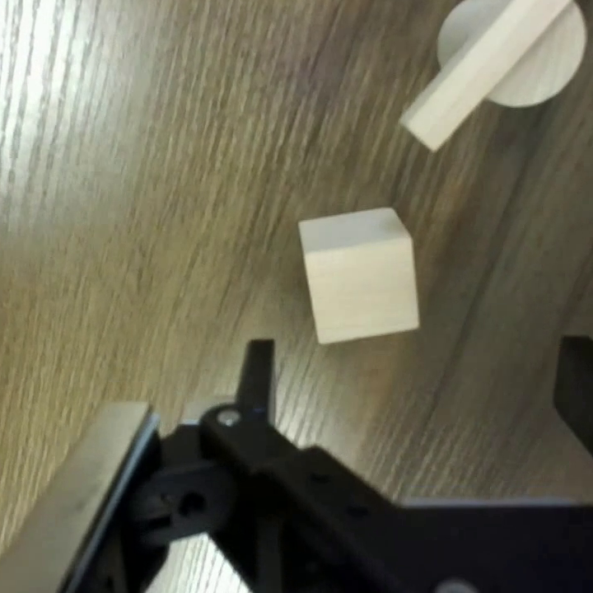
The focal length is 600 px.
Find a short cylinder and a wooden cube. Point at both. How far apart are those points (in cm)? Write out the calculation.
Short cylinder: pixel (541, 71), depth: about 14.5 cm
Wooden cube: pixel (363, 284), depth: about 16.9 cm
Gap across the image: about 6.5 cm
Depth gap = 16.9 - 14.5 = 2.4 cm
Total distance = sqrt(gap across the image^2 + depth gap^2) = sqrt(6.5^2 + 2.4^2) = 6.9 cm
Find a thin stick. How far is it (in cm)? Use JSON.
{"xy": [487, 71], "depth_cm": 13.7}
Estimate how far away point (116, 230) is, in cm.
19.1
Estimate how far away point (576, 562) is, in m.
0.081
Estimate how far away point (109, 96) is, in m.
0.177
